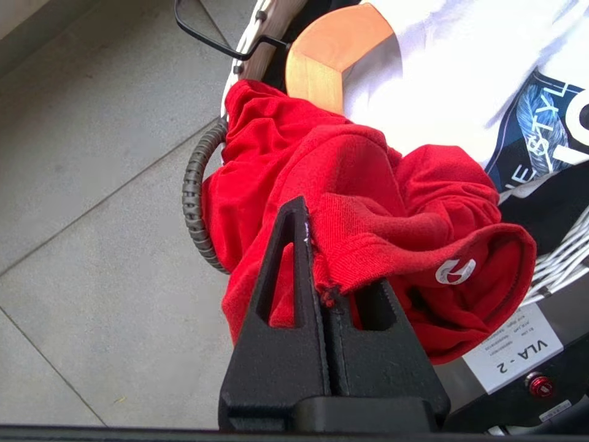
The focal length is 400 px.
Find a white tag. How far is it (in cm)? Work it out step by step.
Position in the image: (524, 344)
Endpoints: (473, 372), (549, 324)
Size in pixels = √((549 − 473)² + (372 − 324)²) = 90 px
Real size ≈ 9.7 cm
Distance = focal length × real size ÷ size in pixels = 400 × 9.7 ÷ 90 = 43.1 cm
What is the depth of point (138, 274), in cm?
68.7
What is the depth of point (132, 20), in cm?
58.9
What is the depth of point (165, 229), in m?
0.667
